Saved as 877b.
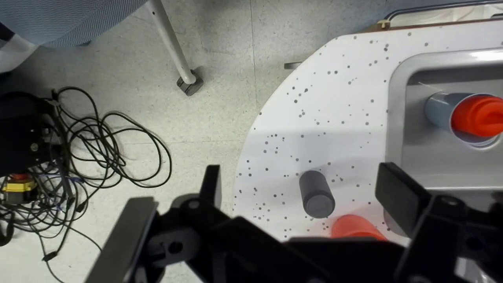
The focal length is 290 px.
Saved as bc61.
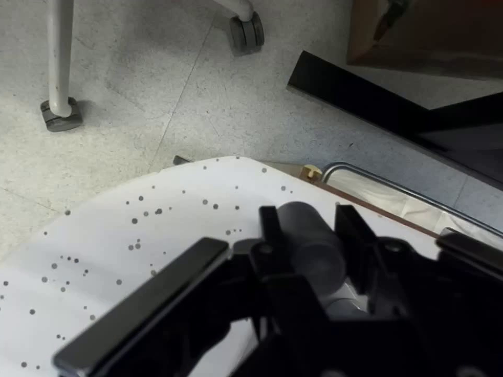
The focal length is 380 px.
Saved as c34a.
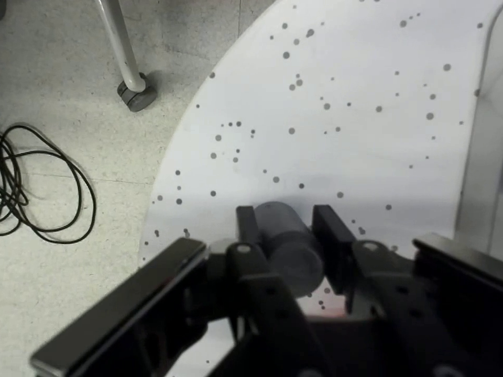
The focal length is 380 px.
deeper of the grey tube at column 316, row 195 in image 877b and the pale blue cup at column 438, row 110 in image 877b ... The pale blue cup.
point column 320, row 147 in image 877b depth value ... 29.4 cm.
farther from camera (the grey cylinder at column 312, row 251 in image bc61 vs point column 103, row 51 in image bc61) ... Point column 103, row 51 in image bc61.
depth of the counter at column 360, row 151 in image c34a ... 19.1 cm.
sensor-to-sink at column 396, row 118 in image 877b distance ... 27.3 cm.
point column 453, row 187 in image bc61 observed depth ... 81.1 cm.
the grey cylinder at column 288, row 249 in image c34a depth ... 14.4 cm.
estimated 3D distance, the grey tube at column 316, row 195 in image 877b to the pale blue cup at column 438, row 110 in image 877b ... 16.8 cm.
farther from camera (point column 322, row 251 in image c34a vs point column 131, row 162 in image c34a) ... Point column 131, row 162 in image c34a.
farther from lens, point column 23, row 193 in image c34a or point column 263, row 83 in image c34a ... Point column 23, row 193 in image c34a.
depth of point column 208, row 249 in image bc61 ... 12.4 cm.
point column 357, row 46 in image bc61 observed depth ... 71.3 cm.
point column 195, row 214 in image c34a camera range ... 20.5 cm.
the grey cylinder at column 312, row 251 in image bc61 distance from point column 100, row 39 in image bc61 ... 75.7 cm.
